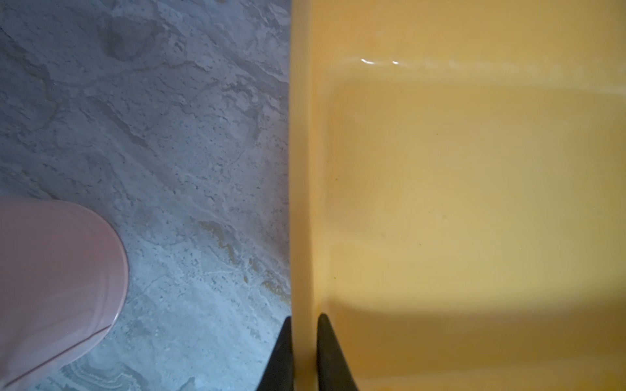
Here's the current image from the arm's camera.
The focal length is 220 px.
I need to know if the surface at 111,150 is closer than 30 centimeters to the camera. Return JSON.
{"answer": true}
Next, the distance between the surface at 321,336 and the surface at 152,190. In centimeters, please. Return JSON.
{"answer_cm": 13.2}
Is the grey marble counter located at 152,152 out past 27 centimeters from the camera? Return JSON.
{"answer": false}
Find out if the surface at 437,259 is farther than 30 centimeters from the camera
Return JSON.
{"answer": false}
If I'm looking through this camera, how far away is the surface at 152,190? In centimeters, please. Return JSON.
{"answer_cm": 14.1}
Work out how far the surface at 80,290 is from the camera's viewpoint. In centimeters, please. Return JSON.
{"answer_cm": 11.1}
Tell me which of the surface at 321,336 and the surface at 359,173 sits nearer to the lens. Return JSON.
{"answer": "surface at 321,336"}
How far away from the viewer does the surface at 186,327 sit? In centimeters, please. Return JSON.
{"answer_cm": 13.6}
